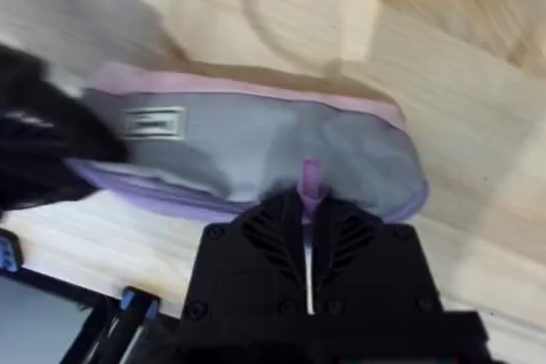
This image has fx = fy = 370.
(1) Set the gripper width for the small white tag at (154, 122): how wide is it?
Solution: approximately 20 mm
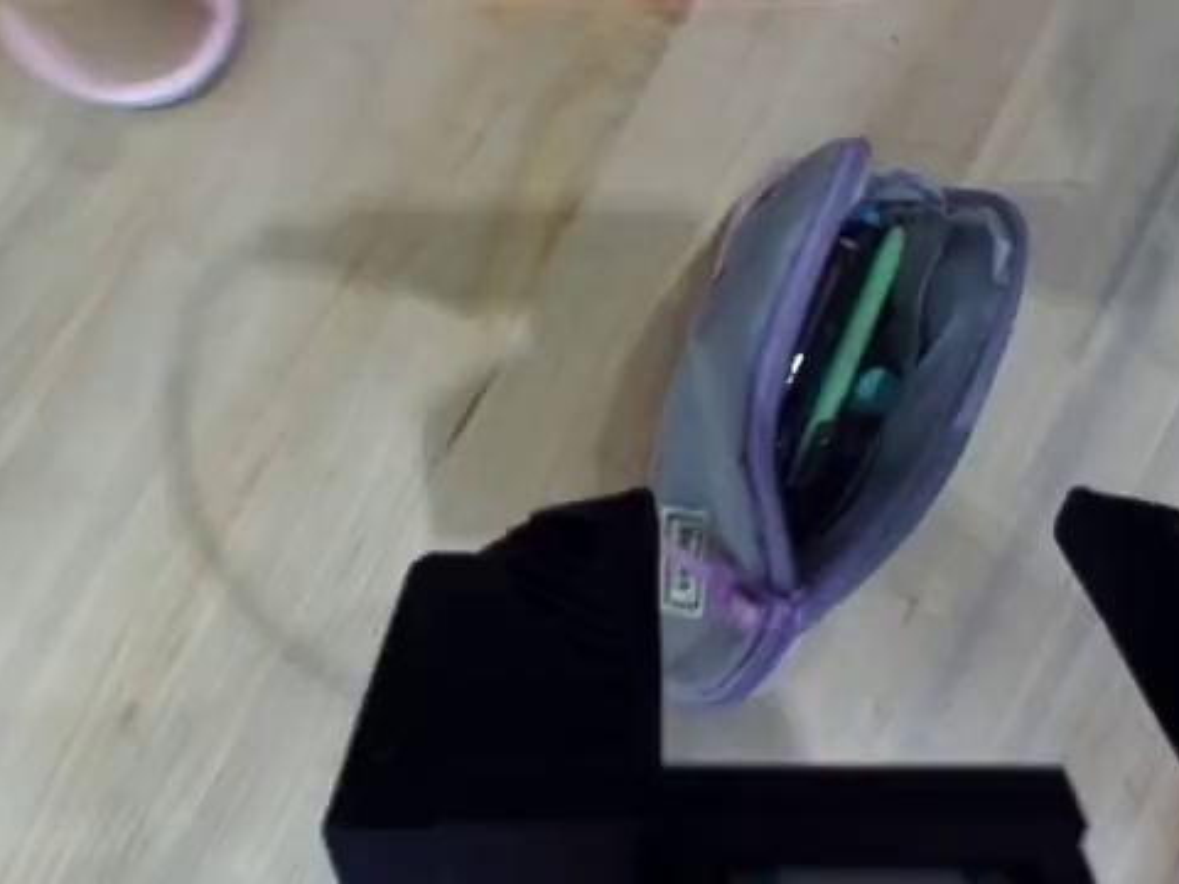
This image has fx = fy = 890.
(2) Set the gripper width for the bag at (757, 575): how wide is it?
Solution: approximately 101 mm
